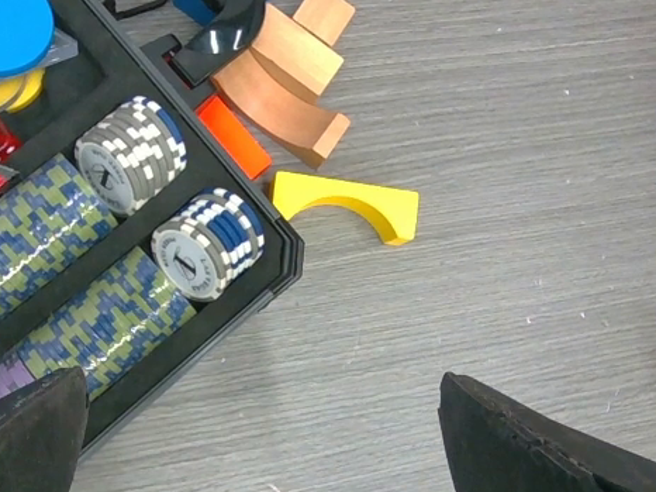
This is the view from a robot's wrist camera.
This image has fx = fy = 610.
The yellow block at pixel (389, 206) sideways from the fingers: how far?
right: 2.5 inches
I need to center on the poker-chip case at pixel (107, 75). Shift left or right?
left
How much does the wrist need to advance for the fingertips to be even with the yellow block at pixel (389, 206)?
6.2 inches
Forward gap along the gripper's pointing direction between gripper tips and the poker-chip case at pixel (107, 75)?
6.6 inches
